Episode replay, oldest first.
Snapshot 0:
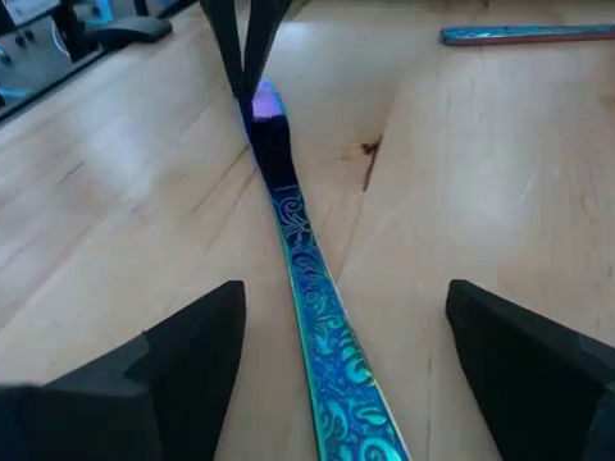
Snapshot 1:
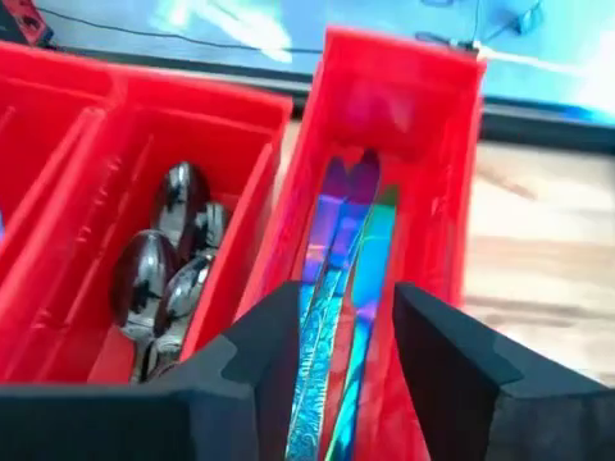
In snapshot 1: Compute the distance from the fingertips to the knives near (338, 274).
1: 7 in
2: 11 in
1
